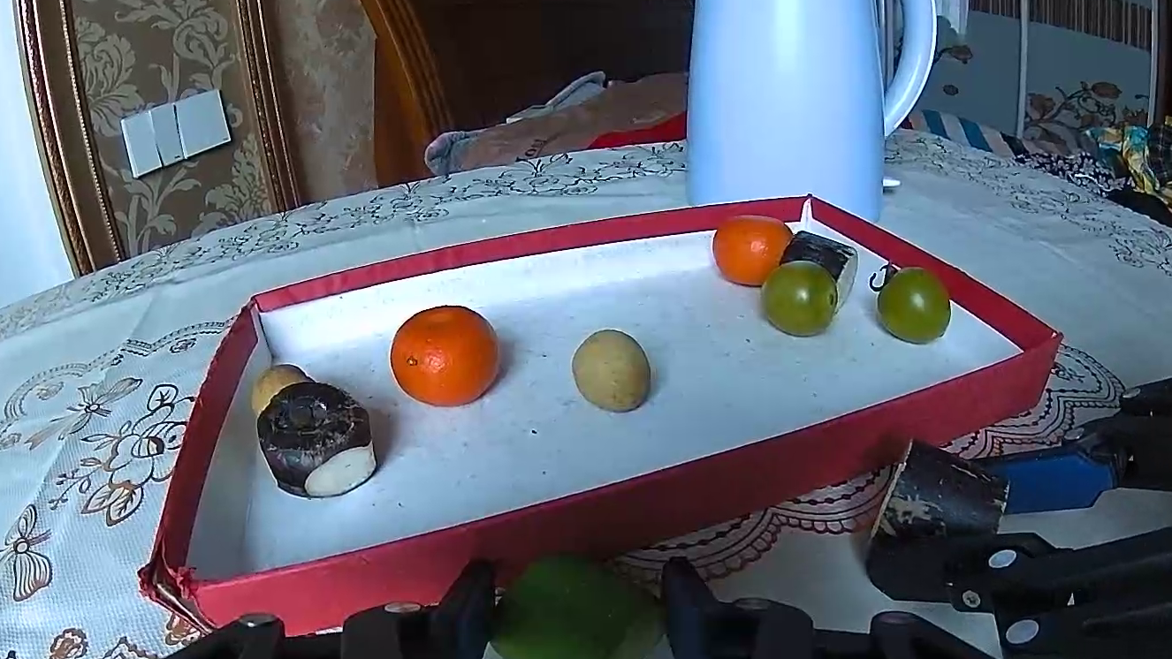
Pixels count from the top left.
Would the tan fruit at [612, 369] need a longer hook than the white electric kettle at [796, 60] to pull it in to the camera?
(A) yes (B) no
B
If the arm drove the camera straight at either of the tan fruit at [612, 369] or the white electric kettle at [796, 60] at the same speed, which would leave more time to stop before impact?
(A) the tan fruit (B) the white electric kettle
B
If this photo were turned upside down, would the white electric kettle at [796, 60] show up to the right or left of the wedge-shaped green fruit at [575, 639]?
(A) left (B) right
A
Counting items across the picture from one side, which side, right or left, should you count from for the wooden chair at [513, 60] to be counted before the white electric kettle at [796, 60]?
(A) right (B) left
B
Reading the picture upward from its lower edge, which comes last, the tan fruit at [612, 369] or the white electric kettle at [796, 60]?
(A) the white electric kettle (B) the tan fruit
A
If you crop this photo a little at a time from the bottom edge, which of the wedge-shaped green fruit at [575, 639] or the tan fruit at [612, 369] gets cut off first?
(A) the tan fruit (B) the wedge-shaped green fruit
B
